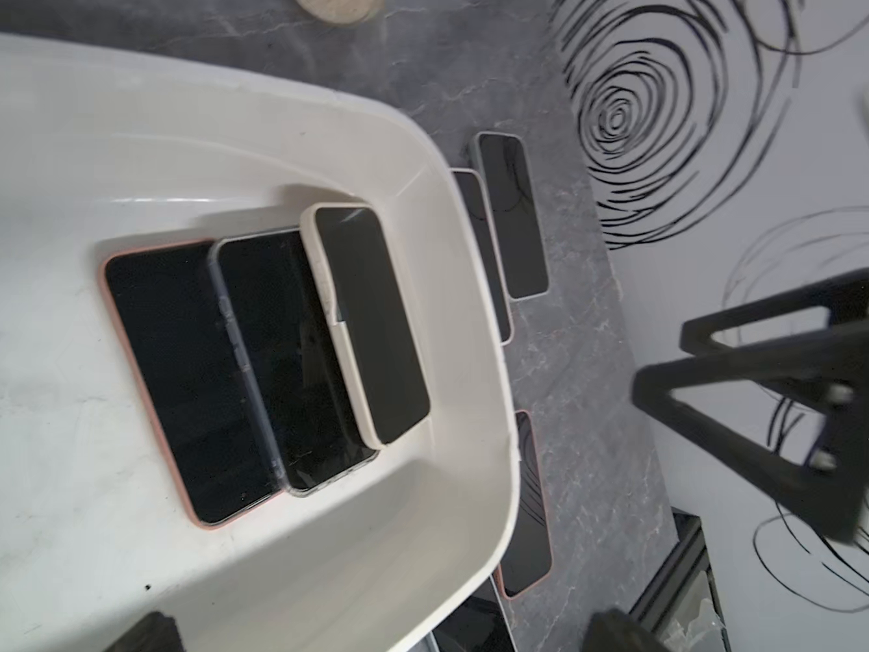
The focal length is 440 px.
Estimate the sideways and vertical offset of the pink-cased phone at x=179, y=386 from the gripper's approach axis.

Left by 11.0 centimeters, down by 2.2 centimeters

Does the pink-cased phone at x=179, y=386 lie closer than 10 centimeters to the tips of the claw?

No

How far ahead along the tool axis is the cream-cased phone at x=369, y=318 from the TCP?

21.3 centimeters

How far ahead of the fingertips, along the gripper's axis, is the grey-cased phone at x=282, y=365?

17.9 centimeters

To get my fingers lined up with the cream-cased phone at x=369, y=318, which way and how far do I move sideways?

Left by 0.7 centimeters

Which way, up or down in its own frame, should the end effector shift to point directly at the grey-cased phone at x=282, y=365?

Down

